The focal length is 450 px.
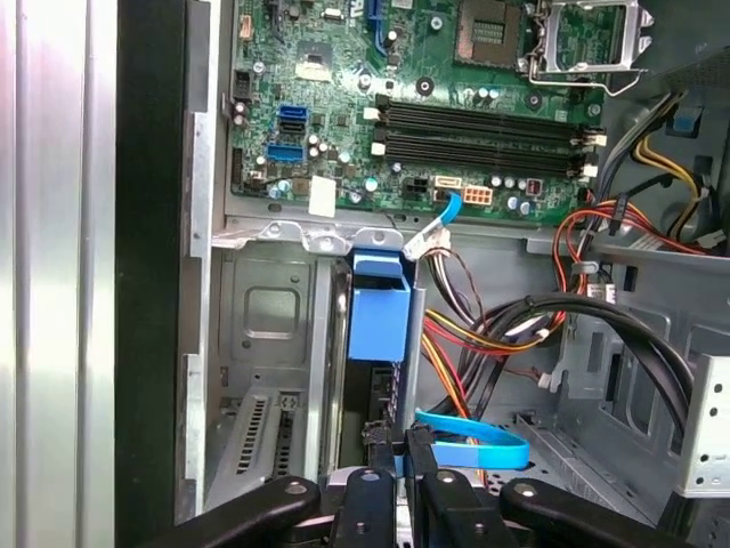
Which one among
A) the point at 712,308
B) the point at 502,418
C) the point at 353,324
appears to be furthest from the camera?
the point at 502,418

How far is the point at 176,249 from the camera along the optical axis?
13.8 cm

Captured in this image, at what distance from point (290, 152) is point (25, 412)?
257 mm

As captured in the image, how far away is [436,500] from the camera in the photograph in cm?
9.9

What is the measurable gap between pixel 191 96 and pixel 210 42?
1.7 cm

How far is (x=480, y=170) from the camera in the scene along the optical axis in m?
0.304

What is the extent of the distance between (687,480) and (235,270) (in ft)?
0.890

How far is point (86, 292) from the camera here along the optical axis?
0.305 meters

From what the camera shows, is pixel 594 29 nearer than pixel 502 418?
Yes

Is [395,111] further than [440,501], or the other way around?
[395,111]

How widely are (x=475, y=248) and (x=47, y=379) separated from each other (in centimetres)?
31.4

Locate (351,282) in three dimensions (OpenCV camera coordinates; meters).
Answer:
(-0.005, 0.001, 0.165)

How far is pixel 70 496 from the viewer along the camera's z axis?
32.1 centimetres

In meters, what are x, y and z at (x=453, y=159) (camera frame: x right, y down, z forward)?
(0.058, -0.079, 0.297)

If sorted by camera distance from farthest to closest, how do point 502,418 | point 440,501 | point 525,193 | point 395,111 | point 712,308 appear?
1. point 502,418
2. point 525,193
3. point 395,111
4. point 712,308
5. point 440,501

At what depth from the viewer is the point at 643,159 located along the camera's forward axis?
0.285 metres

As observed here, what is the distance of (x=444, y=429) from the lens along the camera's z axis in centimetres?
22.8

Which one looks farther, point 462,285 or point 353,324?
point 462,285

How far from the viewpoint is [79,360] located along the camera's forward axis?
12.20 inches

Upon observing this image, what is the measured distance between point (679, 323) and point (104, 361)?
0.358 m

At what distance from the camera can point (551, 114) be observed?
1.006 feet

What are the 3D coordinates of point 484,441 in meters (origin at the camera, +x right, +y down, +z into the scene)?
(0.059, 0.081, 0.224)

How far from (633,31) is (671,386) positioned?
0.218 metres
